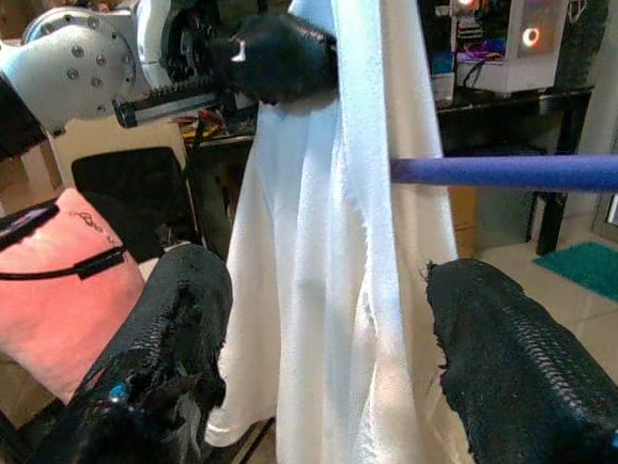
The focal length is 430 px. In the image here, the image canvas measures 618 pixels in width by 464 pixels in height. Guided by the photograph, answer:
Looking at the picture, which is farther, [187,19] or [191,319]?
[187,19]

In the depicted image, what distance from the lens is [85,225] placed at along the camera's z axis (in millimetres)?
787

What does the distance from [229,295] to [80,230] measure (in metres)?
0.783

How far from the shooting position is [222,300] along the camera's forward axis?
0.296 feet

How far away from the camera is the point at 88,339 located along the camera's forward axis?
695 millimetres

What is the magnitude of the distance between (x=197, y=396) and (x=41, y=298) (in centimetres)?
72.6

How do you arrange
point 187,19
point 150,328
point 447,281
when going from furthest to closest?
point 187,19 > point 447,281 > point 150,328

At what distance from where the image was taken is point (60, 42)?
0.761 ft

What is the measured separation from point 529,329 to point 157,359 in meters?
0.059

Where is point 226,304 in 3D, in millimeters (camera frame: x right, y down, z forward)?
(-18, 16, 94)

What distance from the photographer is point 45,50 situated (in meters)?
0.231

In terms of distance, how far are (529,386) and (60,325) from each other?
2.491ft

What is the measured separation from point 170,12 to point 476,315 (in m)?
0.219

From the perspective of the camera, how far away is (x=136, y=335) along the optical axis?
0.214ft

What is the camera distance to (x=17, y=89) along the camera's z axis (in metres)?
0.234

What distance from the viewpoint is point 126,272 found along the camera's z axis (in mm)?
788

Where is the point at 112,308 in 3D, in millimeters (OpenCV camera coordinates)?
(-346, 135, 738)

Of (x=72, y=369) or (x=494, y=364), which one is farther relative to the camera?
(x=72, y=369)

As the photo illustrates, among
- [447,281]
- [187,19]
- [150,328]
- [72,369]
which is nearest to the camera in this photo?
[150,328]

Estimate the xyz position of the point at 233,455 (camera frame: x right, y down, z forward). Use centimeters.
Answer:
(-14.2, 42.4, 79.4)

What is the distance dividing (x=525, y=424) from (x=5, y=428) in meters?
0.866

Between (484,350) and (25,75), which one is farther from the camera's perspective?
(25,75)

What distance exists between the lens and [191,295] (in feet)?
0.253
